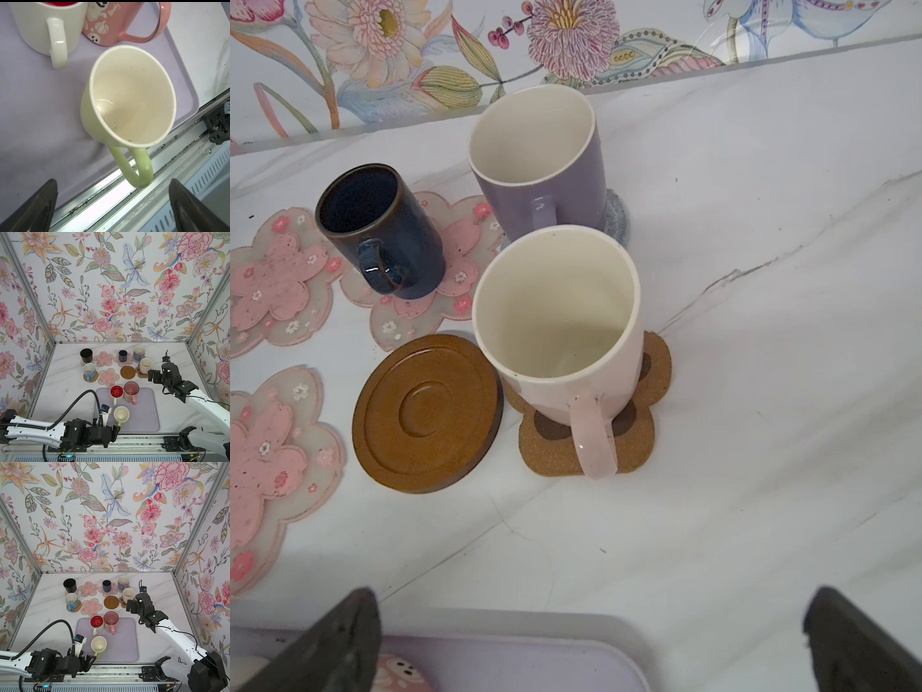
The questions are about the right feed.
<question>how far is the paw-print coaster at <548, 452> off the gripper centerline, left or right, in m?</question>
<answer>0.023 metres left, more or less.</answer>
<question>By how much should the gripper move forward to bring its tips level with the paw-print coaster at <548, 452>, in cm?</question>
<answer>Approximately 16.7 centimetres.</answer>
